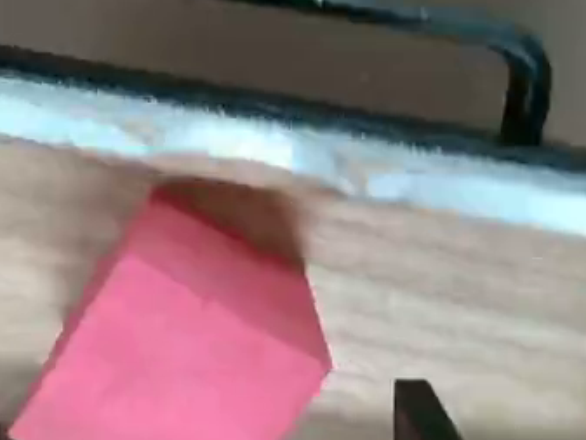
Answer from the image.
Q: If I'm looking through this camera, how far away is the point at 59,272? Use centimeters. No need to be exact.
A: 23 centimeters
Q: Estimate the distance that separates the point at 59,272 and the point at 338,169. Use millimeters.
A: 123 millimeters
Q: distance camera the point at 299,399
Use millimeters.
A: 175 millimeters
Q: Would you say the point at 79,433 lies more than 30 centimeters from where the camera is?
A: no
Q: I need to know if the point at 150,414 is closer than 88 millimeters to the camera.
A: no
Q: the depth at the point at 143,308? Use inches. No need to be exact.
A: 6 inches
